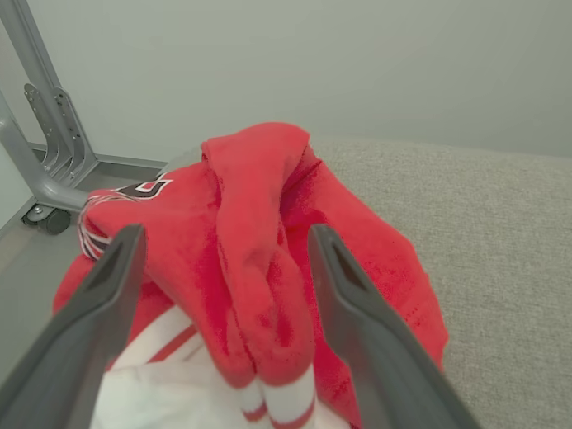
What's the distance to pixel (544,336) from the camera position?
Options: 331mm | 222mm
222mm
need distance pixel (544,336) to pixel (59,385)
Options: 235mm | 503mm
235mm
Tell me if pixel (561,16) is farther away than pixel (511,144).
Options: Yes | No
No
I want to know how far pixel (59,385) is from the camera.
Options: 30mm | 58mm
58mm
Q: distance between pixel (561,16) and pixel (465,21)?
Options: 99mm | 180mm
99mm
